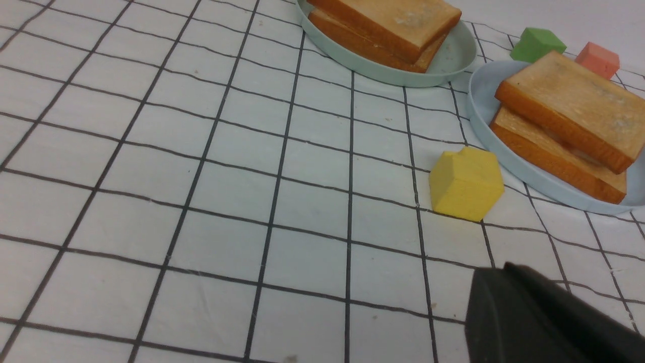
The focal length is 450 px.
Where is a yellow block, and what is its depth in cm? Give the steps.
Position in the image: (466, 182)
Endpoints: (430, 173), (503, 192)
Size in pixels = sqrt((503 - 430)^2 + (192 - 173)^2) = 75 px
True size ≈ 5.3 cm
Depth = focal length * true size / size in pixels = 450 * 5.3 / 75 = 31.8 cm
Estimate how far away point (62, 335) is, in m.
0.195
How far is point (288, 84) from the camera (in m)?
0.381
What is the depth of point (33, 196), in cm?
23.8
